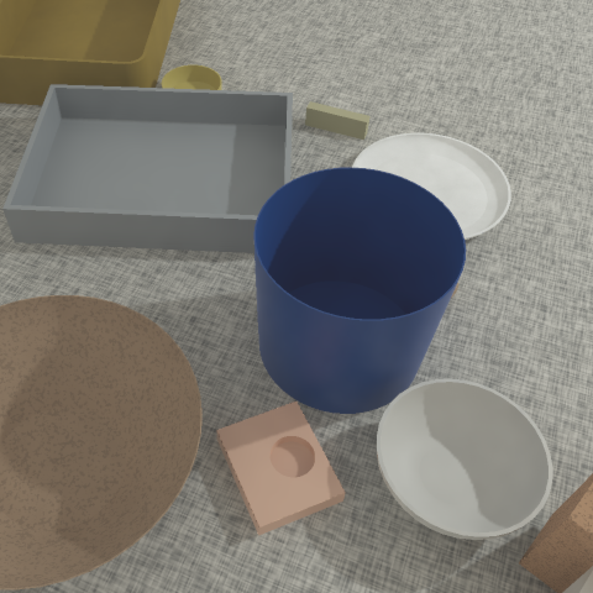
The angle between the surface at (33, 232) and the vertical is 0°.
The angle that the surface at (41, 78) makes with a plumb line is 0°.
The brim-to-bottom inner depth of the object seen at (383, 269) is 5.4 inches.
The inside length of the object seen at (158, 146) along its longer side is 10.4 inches.
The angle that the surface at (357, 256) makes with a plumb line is 3°.
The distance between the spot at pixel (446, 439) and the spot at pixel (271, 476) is 5.9 inches.
